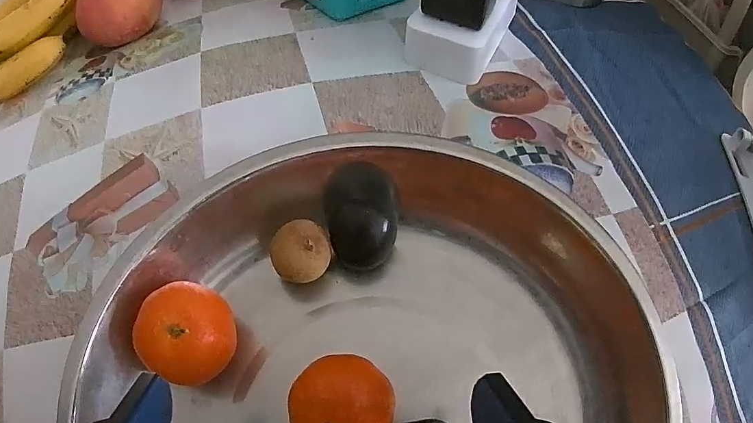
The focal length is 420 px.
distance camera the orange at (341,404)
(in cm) About 12.6 centimetres from the camera.
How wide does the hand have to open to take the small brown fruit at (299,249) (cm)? Just about 2.4 centimetres.
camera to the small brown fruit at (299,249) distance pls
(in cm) It's 16.2 centimetres away.
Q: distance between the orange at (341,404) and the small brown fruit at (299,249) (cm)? Looks like 6.3 centimetres.
